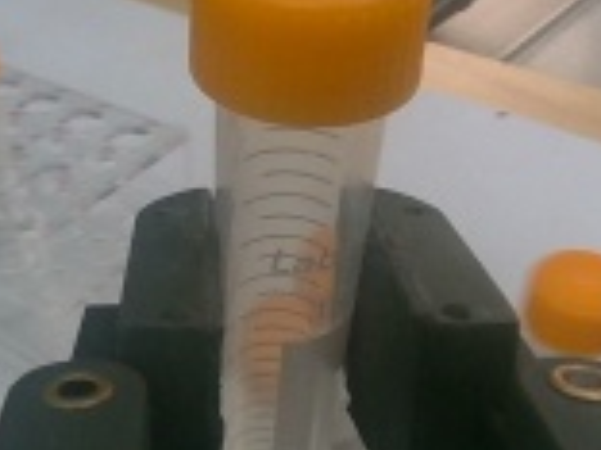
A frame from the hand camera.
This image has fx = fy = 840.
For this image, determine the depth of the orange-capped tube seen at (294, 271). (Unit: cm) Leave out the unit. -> 8.3
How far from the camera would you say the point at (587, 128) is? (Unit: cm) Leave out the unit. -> 51.4
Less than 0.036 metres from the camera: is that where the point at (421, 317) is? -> No
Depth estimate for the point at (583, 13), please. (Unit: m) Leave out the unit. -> 2.362
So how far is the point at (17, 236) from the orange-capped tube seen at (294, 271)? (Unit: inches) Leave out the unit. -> 8.5
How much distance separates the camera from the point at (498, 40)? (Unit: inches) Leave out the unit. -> 86.8
